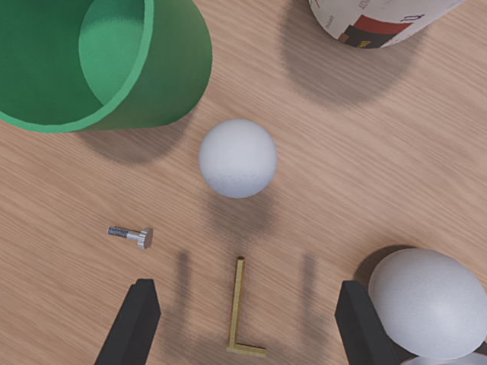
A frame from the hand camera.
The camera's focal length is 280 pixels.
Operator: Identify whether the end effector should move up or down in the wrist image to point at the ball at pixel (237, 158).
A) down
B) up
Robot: B) up
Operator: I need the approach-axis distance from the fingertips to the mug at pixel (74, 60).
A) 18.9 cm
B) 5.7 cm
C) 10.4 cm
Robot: C) 10.4 cm
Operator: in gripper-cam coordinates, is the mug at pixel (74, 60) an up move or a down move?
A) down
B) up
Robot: B) up
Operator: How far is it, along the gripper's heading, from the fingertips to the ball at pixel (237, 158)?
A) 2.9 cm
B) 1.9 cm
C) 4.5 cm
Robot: C) 4.5 cm
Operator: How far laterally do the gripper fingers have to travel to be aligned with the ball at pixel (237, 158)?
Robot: 0.5 cm to the left.
